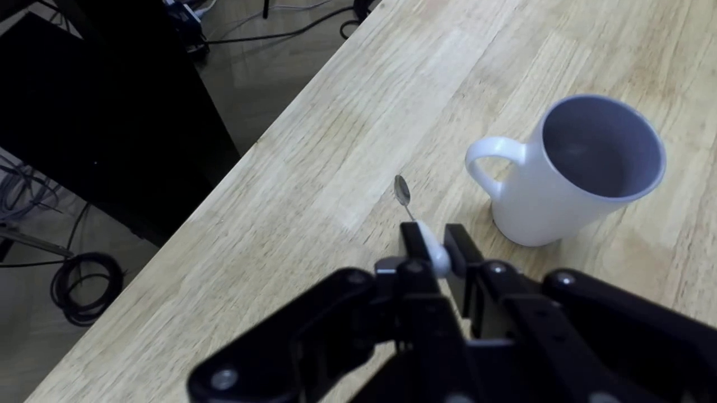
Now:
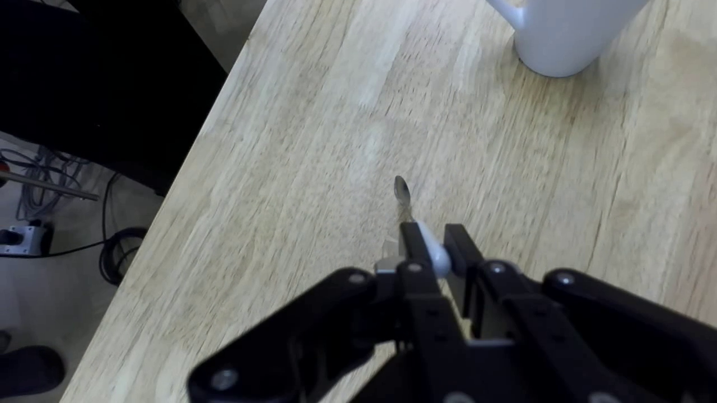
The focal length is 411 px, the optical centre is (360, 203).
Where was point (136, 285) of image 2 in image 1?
[83, 359]
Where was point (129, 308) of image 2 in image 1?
[68, 381]
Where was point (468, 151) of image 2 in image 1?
hidden
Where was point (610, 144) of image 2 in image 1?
hidden
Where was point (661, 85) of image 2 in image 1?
[612, 275]
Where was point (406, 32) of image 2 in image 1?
[399, 171]
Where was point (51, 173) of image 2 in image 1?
[33, 183]
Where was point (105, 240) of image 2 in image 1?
[65, 260]
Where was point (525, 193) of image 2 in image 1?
hidden
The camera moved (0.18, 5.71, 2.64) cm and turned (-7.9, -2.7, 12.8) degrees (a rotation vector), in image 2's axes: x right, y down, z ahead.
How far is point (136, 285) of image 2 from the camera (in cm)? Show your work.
Same point in image 1: (83, 359)
Lens distortion: small
Without the rotation = (83, 359) rotated by (7.9, 2.7, -12.8) degrees = (155, 344)
Parallax in y = 344 - 285 = 59 px
Pixels from centre = 344 - 203 = 141 px
Depth = (focal length * move down - pixels from centre * move ahead) / parallax = (411 * 5.71 - 141 * 2.64) / 59 = (2346.81 - 372.24) / 59 = 1974.57 / 59 = 33.5 cm
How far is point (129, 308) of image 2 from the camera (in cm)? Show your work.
Same point in image 1: (68, 381)
Lens distortion: small
Without the rotation = (68, 381) rotated by (7.9, 2.7, -12.8) degrees = (147, 366)
Parallax in y = 366 - 308 = 58 px
Pixels from centre = 366 - 203 = 163 px
Depth = (focal length * move down - pixels from centre * move ahead) / parallax = (411 * 5.71 - 163 * 2.64) / 58 = (2346.81 - 430.32) / 58 = 1916.49 / 58 = 33.0 cm
